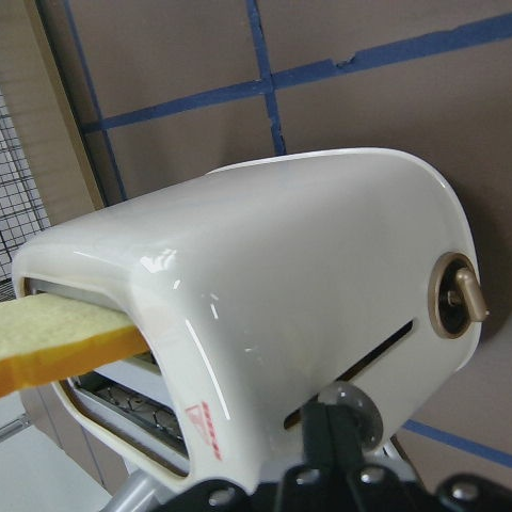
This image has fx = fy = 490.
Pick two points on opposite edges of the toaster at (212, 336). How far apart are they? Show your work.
Real size: about 25.3 cm
Opposite edges: (56, 391), (473, 247)
Size in pixels = sqrt((473 - 56)^2 + (391 - 247)^2) = 441 px
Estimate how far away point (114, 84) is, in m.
0.445
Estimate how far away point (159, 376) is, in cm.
19.7
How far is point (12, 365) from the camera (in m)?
0.170
